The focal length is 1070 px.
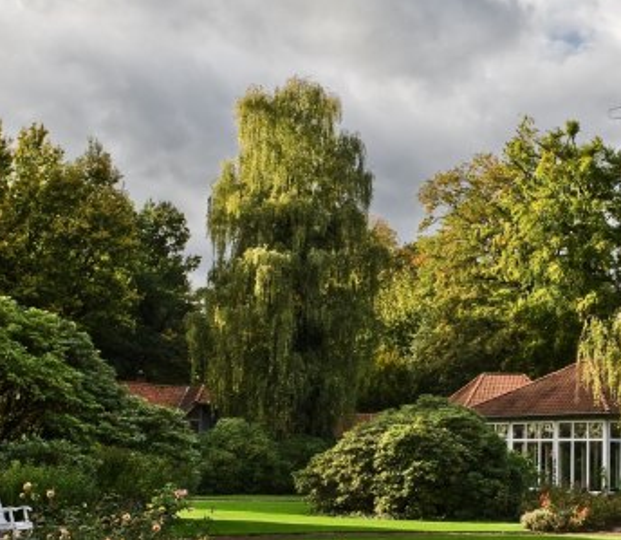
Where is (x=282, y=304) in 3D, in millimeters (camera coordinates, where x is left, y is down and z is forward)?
(922, 1120, 34603)

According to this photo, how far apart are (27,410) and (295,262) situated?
1516cm

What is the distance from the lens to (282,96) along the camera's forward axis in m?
37.6

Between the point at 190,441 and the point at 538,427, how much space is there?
54.7 ft

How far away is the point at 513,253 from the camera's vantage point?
42.6m

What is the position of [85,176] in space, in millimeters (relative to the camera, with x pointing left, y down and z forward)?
(8660, -3609, 40730)

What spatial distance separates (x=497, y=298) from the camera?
44765mm

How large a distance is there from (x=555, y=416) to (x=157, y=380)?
2487 cm

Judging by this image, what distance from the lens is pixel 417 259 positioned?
174 feet

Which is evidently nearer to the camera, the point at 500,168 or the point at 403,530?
the point at 403,530

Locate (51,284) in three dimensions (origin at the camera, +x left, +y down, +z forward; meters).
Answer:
(9.19, 0.51, 37.39)

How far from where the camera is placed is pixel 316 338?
119ft

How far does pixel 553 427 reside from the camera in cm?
3596

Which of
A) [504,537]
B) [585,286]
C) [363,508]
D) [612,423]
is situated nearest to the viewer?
[504,537]

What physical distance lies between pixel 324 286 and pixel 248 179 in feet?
15.6

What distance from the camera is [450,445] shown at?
24.8 metres

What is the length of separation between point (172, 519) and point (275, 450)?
816 inches

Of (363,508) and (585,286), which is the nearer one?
(363,508)

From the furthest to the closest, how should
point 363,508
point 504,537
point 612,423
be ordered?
1. point 612,423
2. point 363,508
3. point 504,537

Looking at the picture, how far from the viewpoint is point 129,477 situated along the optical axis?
1917 centimetres

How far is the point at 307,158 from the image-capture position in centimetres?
3725

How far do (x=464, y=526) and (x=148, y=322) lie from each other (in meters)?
33.3

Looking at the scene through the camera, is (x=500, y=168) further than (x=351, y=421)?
Yes
